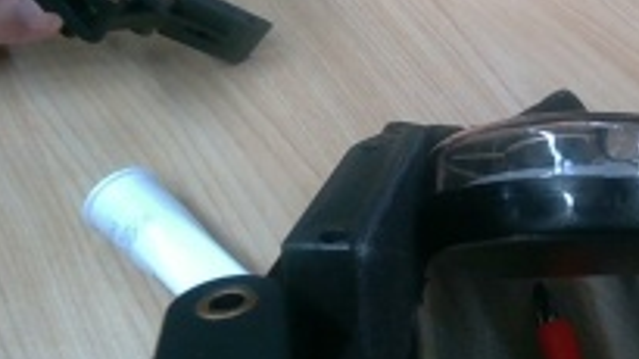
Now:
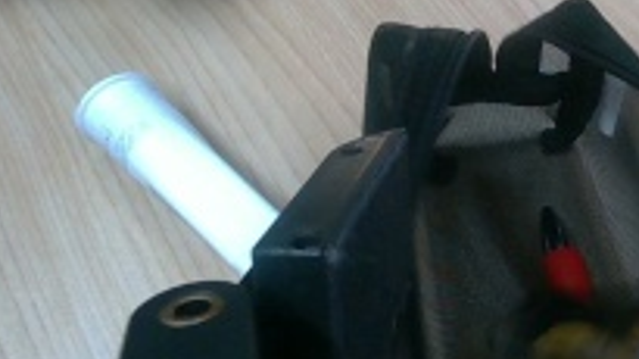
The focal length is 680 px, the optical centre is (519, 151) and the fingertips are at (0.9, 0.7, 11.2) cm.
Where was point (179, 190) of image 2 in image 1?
[178, 274]
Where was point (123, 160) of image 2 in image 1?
[126, 249]
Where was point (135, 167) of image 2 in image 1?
[138, 255]
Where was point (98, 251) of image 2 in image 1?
[101, 335]
